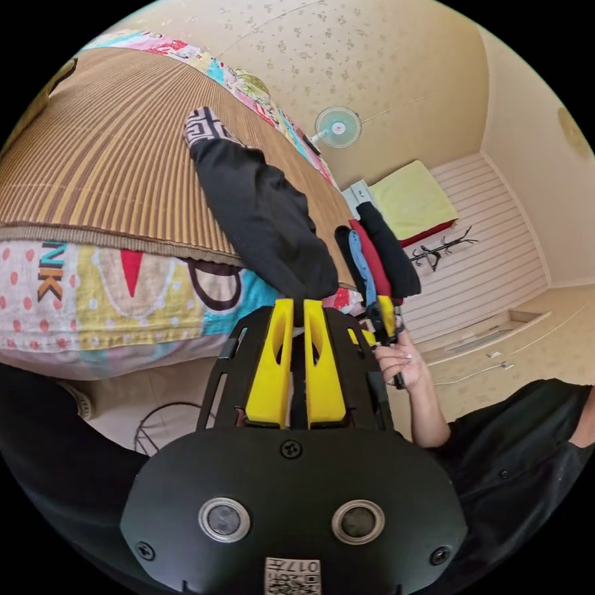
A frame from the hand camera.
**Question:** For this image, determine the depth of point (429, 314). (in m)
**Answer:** 2.654 meters

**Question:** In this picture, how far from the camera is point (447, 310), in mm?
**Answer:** 2488 millimeters

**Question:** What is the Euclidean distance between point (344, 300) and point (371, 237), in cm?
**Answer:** 38.1 centimeters

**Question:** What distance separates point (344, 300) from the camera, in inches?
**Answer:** 25.9 inches

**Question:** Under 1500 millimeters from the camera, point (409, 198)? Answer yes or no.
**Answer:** no

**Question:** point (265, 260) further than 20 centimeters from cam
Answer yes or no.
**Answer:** yes

